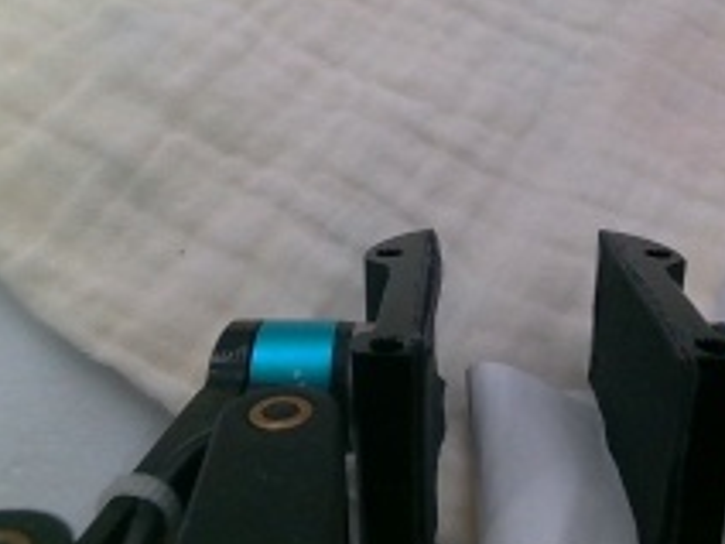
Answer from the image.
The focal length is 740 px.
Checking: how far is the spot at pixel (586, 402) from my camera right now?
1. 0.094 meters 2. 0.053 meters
1
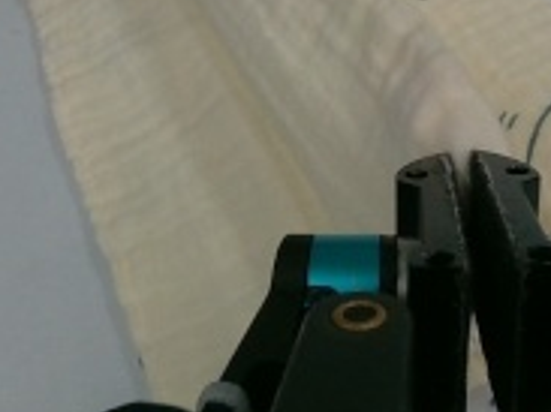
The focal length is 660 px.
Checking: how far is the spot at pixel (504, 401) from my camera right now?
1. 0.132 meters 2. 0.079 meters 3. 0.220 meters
2
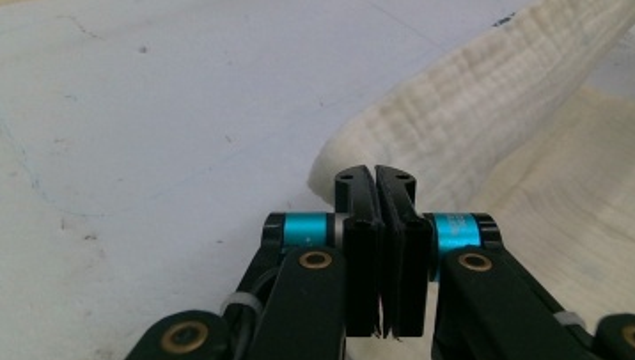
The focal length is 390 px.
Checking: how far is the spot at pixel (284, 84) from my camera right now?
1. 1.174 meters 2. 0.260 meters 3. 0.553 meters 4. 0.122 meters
2
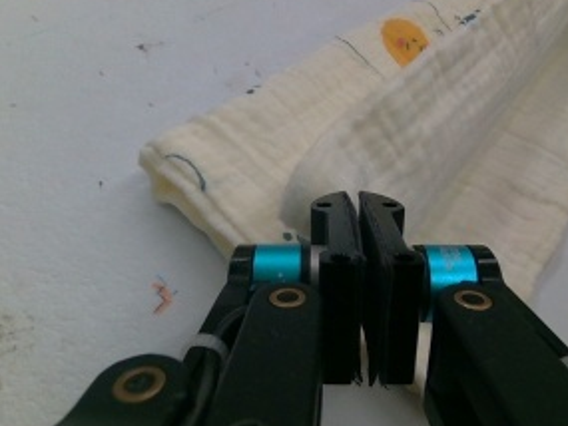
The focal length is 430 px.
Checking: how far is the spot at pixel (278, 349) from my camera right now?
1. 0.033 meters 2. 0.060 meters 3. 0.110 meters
2
